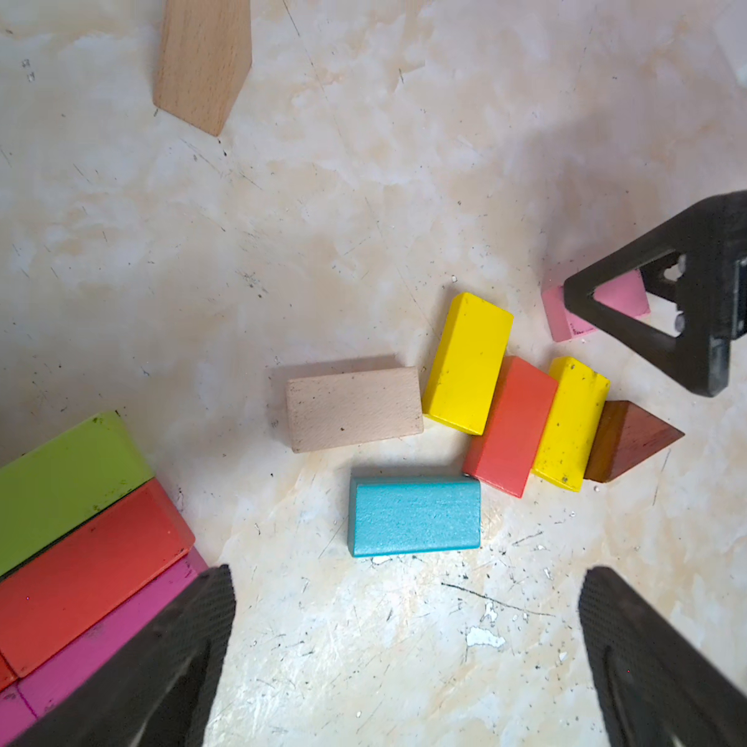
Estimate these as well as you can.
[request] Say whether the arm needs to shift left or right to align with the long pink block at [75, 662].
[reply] left
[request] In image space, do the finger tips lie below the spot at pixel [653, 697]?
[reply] no
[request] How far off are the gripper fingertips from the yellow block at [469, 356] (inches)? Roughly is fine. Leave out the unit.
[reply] 5
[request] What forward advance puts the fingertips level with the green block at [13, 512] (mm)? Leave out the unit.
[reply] 43
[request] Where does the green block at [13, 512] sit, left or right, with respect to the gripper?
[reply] left
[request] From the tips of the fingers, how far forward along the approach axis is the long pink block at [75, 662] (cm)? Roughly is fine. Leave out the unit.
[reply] 2
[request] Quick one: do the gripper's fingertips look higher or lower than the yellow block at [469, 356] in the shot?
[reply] lower
